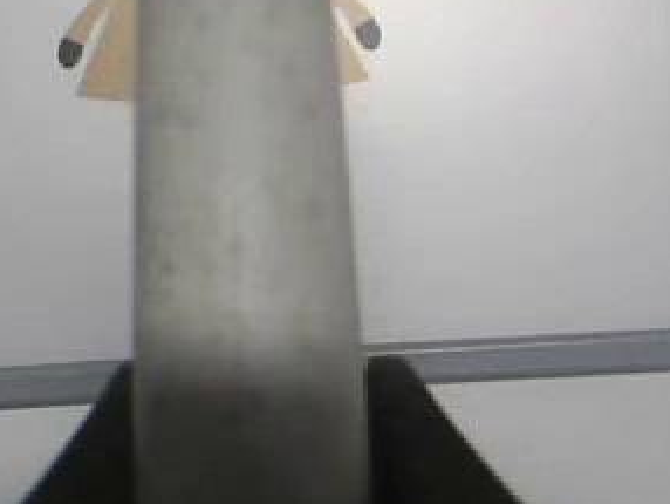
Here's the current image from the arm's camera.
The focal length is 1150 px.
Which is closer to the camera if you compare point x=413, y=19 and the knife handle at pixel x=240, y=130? knife handle at pixel x=240, y=130
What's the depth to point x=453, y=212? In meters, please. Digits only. 0.246
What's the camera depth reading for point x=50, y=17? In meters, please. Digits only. 0.244
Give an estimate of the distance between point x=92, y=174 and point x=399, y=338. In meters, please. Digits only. 0.075
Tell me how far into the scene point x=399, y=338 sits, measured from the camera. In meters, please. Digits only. 0.248
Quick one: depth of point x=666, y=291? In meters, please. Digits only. 0.247
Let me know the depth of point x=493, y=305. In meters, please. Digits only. 0.247
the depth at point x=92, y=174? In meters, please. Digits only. 0.246
